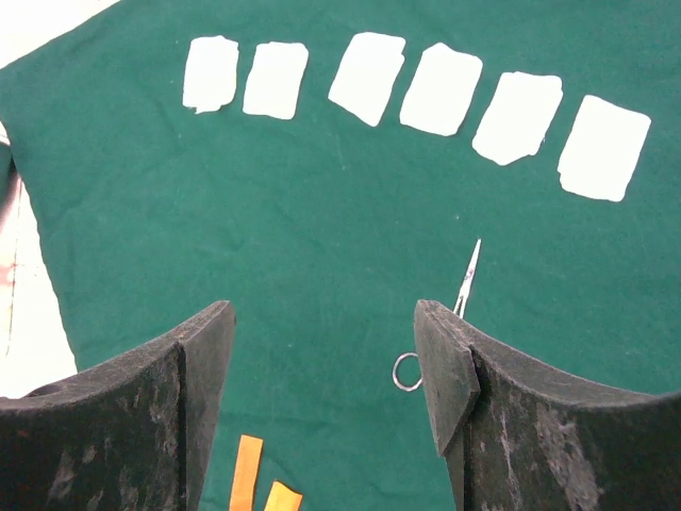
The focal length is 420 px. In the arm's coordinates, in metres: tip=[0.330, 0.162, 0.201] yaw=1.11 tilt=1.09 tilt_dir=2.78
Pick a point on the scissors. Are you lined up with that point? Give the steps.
Scissors: pixel (464, 290)
Spot straight below the gripper: (377, 325)
Gap right in the image ≈ 0.067 m
Gap up in the image ≈ 0.025 m
Image right, in the arm's axes = (cos(yaw), sin(yaw)) = (cos(1.11), sin(1.11)) = (0.445, 0.896)
Image up, in the arm's axes = (-sin(yaw), cos(yaw)) = (-0.896, 0.445)
Move = gap right × image right + gap up × image up = 0.067 × (0.445, 0.896) + 0.025 × (-0.896, 0.445) = (0.007, 0.071) m
New position = tip + move = (0.330, 0.162) + (0.007, 0.071) = (0.337, 0.233) m
Distance to move = √(0.007² + 0.071²) = 0.071 m
Lined up (within 0.02 m)? 0.071 ≥ 0.02, so no
